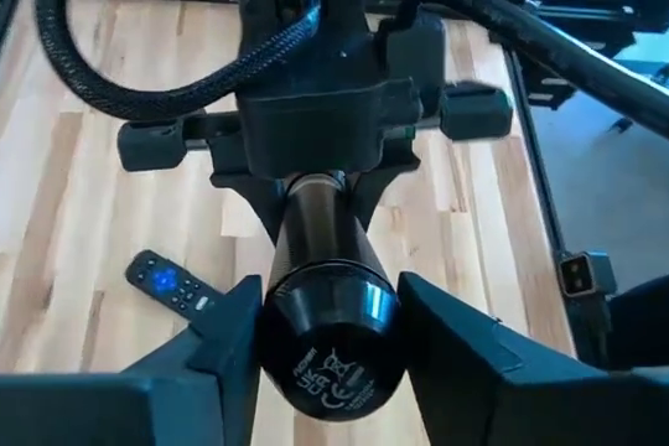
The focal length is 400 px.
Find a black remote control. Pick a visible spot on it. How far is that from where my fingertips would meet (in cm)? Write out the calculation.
Where the fingertips would meet: at (333, 296), depth ≈ 11.0 cm
Black remote control: at (157, 276), depth ≈ 42.2 cm
Ahead = object depth − fingertip depth = 42.2 − 11.0 = 31.2 cm
Right of the fingertips ≈ -15.6 cm
Down from the fingertips ≈ 3.4 cm
Distance = √(ahead² + right² + down²) = √(31.2² + (-15.6)² + 3.4²) = 35.0 cm
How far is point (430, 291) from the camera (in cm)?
9.4
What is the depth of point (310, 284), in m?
0.090
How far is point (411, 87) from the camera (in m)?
0.121
